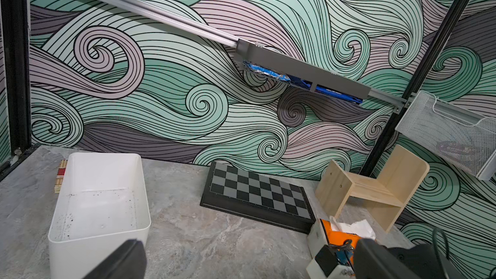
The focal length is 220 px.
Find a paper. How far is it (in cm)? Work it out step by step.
Pixel: (360, 228)
Opposite edges: (330, 224), (372, 229)
Span in the image = sqrt((372 - 330)^2 + (229 - 224)^2) = 42 px
Real span: about 10.8 cm
Depth = focal length * real span / span in the image = 220 * 10.8 / 42 = 56.6 cm
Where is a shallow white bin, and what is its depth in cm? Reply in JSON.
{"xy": [102, 206], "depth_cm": 46.6}
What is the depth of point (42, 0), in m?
0.477
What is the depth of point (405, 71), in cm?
83.9
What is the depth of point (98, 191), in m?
0.495
